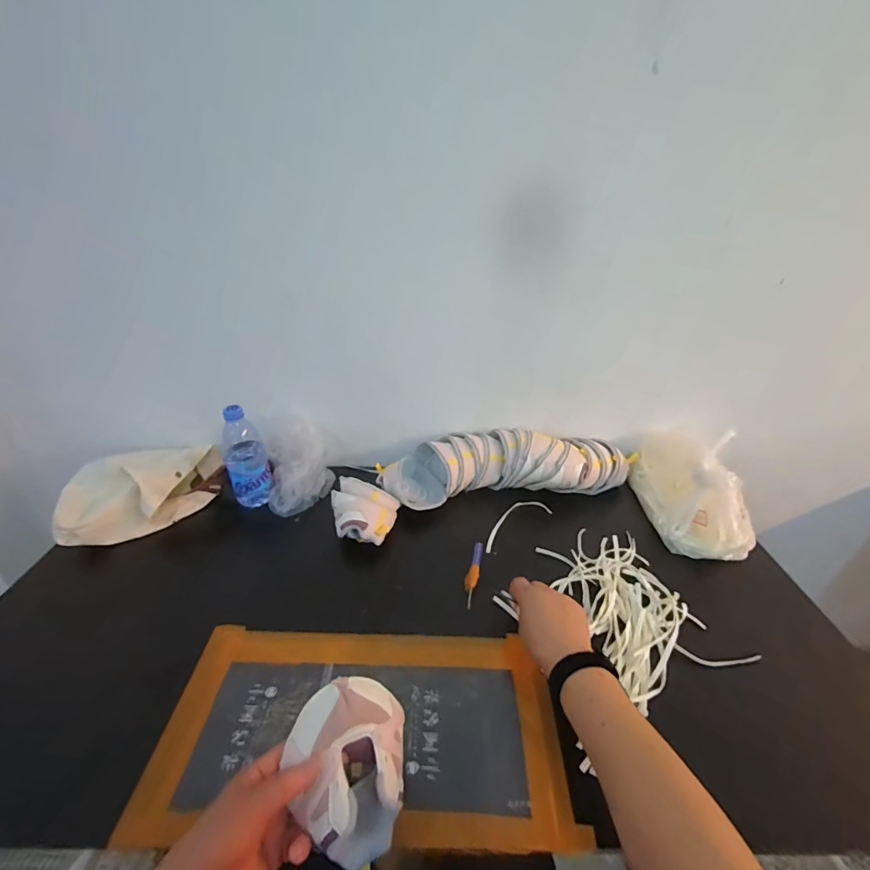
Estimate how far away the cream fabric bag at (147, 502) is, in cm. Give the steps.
Endpoints: (52, 518), (216, 485)
Actual span ≈ 29.8 cm
Span in pixels = √((216 - 52)² + (518 - 485)²) = 167 px
Focal length ≈ 410 px
Distance from the camera = focal length × actual span / span in pixels = 410 × 29.8 / 167 = 73.2 cm
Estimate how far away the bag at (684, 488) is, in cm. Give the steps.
Endpoints: (728, 431), (727, 561)
Actual span ≈ 23.3 cm
Span in pixels = √((728 - 727)² + (561 - 431)²) = 130 px
Distance from the camera = focal length × actual span / span in pixels = 410 × 23.3 / 130 = 73.5 cm
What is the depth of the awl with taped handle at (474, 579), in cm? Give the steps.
Endpoints: (483, 545), (467, 602)
Actual span ≈ 9.2 cm
Span in pixels = √((483 - 467)² + (602 - 545)²) = 59 px
Distance from the camera = focal length × actual span / span in pixels = 410 × 9.2 / 59 = 63.9 cm
